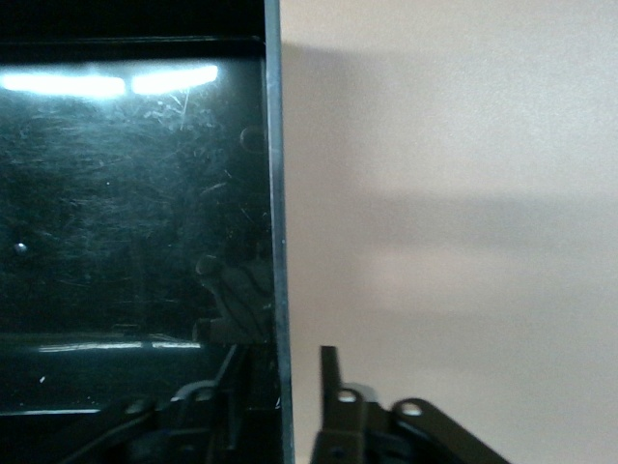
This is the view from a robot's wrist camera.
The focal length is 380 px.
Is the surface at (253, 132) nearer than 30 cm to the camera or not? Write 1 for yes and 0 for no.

1

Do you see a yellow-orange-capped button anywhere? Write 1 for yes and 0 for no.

0

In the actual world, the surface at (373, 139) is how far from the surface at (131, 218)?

13.5 cm.

